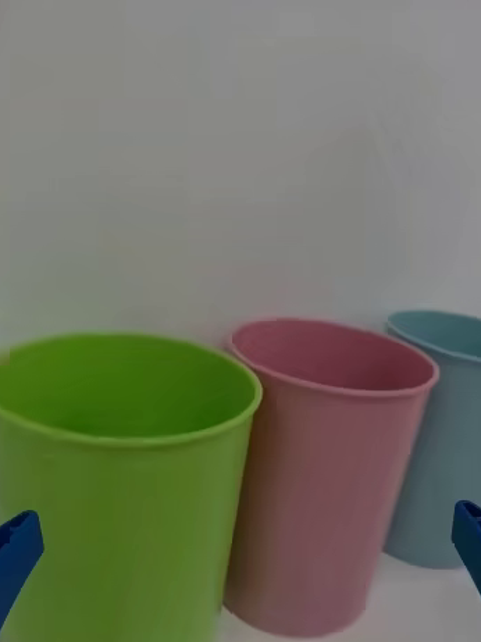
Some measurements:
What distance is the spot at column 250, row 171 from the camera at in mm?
445 mm

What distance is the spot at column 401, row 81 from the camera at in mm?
505 mm

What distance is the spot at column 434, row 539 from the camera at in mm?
507 mm

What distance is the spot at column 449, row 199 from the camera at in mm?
592 mm

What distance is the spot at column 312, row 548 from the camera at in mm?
394 mm

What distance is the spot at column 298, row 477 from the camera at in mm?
377 mm

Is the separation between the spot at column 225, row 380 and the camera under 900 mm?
yes

